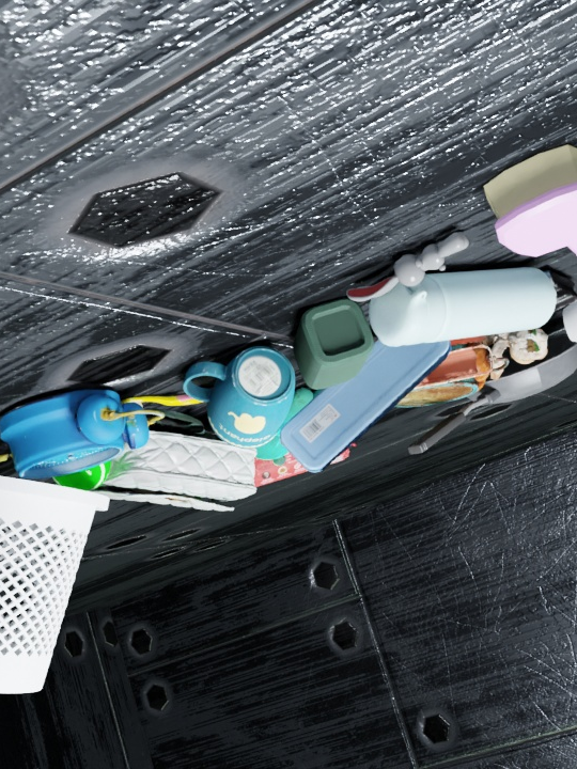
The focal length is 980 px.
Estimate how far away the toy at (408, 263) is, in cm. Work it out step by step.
Edges: (356, 302), (465, 232)
Real size across the line of sight ≈ 11.3 cm
Apparent size = √((465 - 356)² + (302 - 232)²) = 130 px
Distance = focal length · real size / apparent size = 980 · 11.3 / 130 = 85.2 cm
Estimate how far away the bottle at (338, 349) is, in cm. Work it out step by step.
Edges: (333, 300), (332, 386)
Real size across the line of sight ≈ 8.4 cm
Apparent size = √((333 - 332)² + (386 - 300)²) = 86 px
Distance = focal length · real size / apparent size = 980 · 8.4 / 86 = 95.7 cm
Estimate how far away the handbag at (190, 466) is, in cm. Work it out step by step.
Edges: (113, 463), (256, 477)
Real size across the line of sight ≈ 17.2 cm
Apparent size = √((256 - 113)² + (477 - 463)²) = 144 px
Distance = focal length · real size / apparent size = 980 · 17.2 / 144 = 117.1 cm
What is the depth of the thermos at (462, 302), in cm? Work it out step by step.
Edges: (368, 315), (556, 294)
Real size across the line of sight ≈ 18.5 cm
Apparent size = √((556 - 368)² + (315 - 294)²) = 189 px
Distance = focal length · real size / apparent size = 980 · 18.5 / 189 = 95.9 cm
